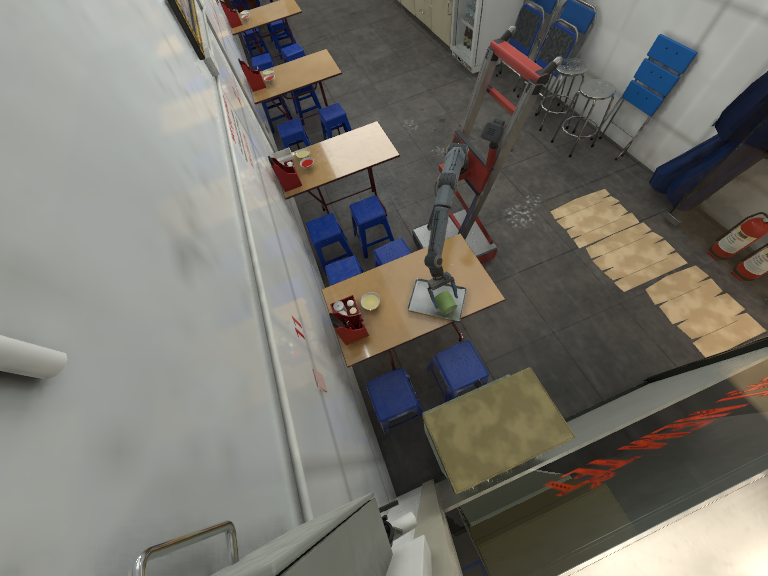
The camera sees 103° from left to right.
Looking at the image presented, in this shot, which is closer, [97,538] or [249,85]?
[97,538]

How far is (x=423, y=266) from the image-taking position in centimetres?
200.9

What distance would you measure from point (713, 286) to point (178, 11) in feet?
12.647

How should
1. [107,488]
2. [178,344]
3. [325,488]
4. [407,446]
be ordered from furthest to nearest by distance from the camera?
[407,446]
[325,488]
[178,344]
[107,488]

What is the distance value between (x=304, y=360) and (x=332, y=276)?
4.170 feet

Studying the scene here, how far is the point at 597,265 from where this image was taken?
2.633 meters

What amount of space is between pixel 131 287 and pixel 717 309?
136.93 inches

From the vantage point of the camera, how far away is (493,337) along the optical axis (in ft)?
8.056

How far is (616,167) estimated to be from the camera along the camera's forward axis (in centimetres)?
311.9

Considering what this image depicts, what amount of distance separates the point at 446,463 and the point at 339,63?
5655 mm

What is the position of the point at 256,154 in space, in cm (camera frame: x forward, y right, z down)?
(206.0, -85.7, -89.8)

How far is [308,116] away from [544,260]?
3.256 meters

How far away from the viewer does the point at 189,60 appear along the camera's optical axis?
4.257 ft

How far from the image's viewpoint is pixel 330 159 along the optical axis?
2629 millimetres

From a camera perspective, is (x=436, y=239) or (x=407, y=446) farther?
(x=407, y=446)

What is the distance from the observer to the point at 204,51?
1.619m

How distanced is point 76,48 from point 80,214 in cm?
38.2

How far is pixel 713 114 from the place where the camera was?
243.8cm

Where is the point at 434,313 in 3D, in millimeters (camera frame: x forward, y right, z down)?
(1841, 303, 153)

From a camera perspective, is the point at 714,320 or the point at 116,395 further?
the point at 714,320

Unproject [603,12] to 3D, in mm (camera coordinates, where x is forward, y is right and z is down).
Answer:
(2902, 2080, -2610)

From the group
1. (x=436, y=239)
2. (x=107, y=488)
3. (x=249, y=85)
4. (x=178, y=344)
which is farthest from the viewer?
(x=249, y=85)

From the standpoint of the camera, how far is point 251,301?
34.43 inches
